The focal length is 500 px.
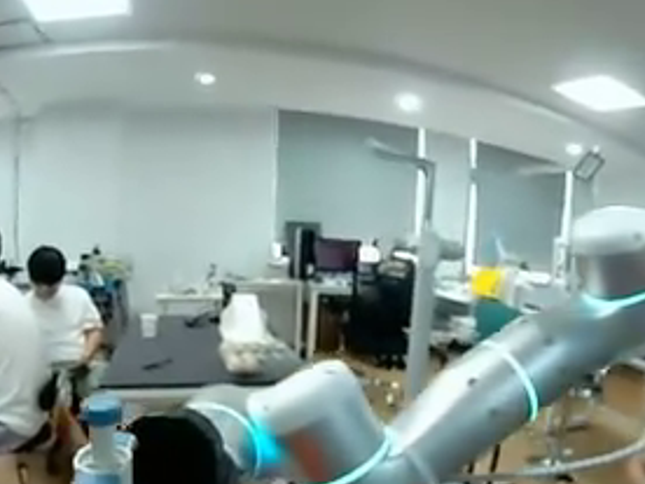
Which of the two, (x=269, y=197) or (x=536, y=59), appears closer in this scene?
(x=536, y=59)

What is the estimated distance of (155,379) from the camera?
1.430 metres

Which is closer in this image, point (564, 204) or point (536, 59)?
point (536, 59)

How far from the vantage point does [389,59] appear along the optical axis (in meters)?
3.695

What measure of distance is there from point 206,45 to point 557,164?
13.655 ft

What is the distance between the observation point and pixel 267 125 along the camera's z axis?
5.176 m

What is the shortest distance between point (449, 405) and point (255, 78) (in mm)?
4005

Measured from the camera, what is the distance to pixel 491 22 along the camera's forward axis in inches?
109.91

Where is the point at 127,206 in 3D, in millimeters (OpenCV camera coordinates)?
(-1900, -424, 4701)

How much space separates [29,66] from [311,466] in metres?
3.781

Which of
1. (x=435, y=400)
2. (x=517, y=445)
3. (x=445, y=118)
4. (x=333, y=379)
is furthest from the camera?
(x=445, y=118)

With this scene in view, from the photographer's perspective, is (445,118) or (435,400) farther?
(445,118)

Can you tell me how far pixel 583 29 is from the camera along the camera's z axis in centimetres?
254.7

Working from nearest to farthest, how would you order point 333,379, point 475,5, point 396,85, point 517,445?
point 333,379 → point 475,5 → point 517,445 → point 396,85

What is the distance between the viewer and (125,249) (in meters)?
4.696

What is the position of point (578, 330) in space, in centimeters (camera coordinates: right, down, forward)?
(28.1, 7.8, 48.8)

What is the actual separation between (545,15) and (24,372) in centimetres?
318.4

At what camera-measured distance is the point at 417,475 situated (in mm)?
420

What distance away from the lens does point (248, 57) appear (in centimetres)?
353.9

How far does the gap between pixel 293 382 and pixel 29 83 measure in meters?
4.155

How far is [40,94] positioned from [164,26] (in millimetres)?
1610

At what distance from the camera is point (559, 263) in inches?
178.77

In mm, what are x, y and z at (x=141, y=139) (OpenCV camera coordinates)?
(-1749, -1118, 4728)
